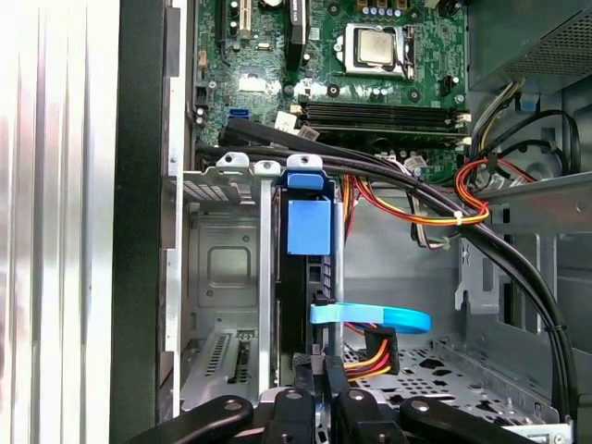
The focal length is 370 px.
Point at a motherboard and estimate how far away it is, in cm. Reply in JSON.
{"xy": [368, 73], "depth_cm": 32.2}
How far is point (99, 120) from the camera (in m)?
0.317
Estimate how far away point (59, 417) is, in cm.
30.5
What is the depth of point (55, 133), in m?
0.313
